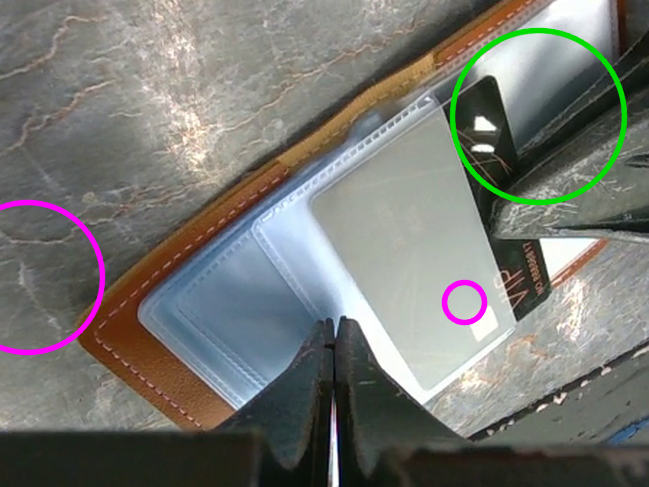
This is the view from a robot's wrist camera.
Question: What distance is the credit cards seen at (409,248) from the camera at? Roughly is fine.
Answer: about 15 centimetres

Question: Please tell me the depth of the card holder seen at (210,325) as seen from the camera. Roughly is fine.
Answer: about 13 centimetres

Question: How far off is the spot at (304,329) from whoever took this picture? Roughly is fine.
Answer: about 15 centimetres

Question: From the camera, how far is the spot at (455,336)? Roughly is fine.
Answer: about 17 centimetres

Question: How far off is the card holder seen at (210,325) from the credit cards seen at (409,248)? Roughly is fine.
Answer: about 5 centimetres

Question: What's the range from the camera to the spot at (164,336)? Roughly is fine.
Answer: about 13 centimetres

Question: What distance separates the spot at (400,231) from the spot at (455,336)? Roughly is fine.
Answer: about 5 centimetres

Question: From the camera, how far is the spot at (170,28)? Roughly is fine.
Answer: about 11 centimetres

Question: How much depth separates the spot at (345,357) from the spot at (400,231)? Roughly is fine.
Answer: about 3 centimetres

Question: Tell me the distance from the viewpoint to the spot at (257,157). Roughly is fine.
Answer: about 13 centimetres

